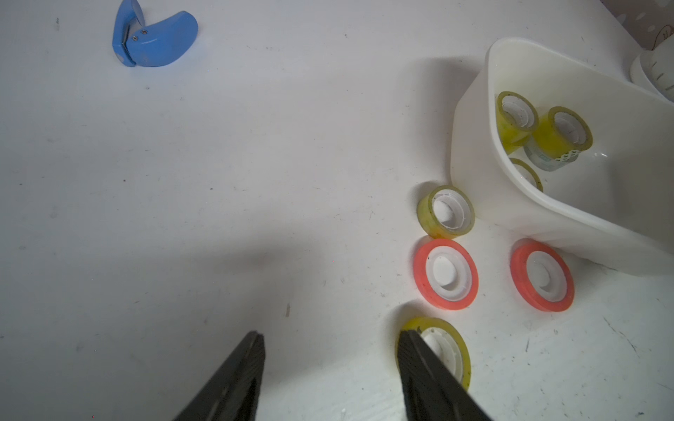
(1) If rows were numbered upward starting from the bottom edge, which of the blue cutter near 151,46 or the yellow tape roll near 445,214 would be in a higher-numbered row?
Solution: The blue cutter
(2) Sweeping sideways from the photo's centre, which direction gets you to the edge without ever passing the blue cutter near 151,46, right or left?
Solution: Right
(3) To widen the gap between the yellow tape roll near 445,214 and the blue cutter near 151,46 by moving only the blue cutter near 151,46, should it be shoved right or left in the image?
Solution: Left
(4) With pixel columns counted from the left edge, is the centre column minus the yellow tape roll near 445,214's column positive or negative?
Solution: Negative
